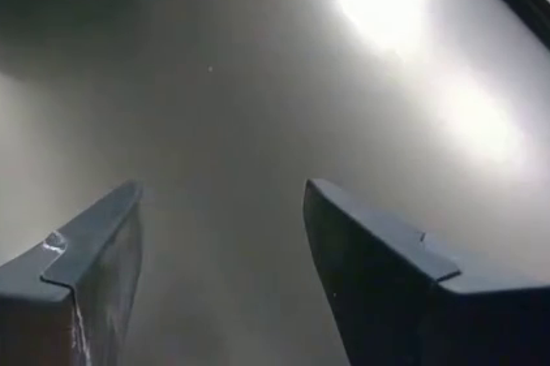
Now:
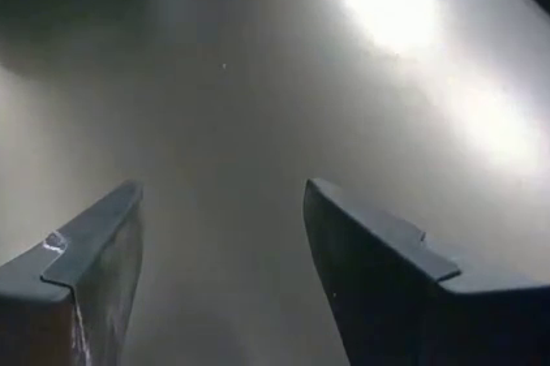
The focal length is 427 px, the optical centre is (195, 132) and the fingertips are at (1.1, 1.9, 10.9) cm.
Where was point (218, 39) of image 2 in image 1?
[207, 41]
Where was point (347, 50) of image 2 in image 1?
[337, 53]
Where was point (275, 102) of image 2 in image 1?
[266, 103]
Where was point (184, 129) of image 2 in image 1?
[174, 130]
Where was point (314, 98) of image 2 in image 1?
[306, 100]
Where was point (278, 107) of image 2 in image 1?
[269, 108]
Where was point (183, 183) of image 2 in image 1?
[174, 182]
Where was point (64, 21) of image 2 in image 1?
[55, 23]
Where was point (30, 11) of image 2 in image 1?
[22, 13]
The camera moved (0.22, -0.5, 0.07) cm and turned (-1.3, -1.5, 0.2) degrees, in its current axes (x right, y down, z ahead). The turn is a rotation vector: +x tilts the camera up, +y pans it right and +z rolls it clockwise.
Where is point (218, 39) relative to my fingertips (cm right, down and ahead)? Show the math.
Match in image 1: (207, 41)
Lens distortion: small
Corrected for the turn = (207, 41) rotated by (1.3, 1.5, -0.2) degrees = (218, 31)
Parallax in y = 31 − 39 = -8 px, too small to triangulate
Depth by eye ≈ 31.0 cm
Right of the camera = (x − centre x) × depth ÷ focal length = (218 − 195) × 31.0 ÷ 427 = 1.7 cm
Down from the camera = (y − centre y) × depth ÷ focal length = (39 − 132) × 31.0 ÷ 427 = -6.8 cm
Offset = (right, down, depth) − fingertips = (1.7, -6.8, 31.0) − (1.1, 1.9, 10.9) = (0.6, -8.7, 20.1) cm
Is that point where the fingertips would close? no
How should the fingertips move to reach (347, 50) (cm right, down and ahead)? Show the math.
Match in image 1: (337, 53)
Lens distortion: small
Corrected for the turn = (337, 53) rotated by (1.3, 1.5, -0.2) degrees = (350, 42)
Parallax in y = 42 − 50 = -8 px, too small to triangulate
Depth by eye ≈ 32.1 cm
Right of the camera = (x − centre x) × depth ÷ focal length = (347 − 195) × 32.1 ÷ 427 = 11.4 cm
Down from the camera = (y − centre y) × depth ÷ focal length = (50 − 132) × 32.1 ÷ 427 = -6.2 cm
Offset = (right, down, depth) − fingertips = (11.4, -6.2, 32.1) − (1.1, 1.9, 10.9) = (10.3, -8.1, 21.2) cm
Is that point where the fingertips would close? no
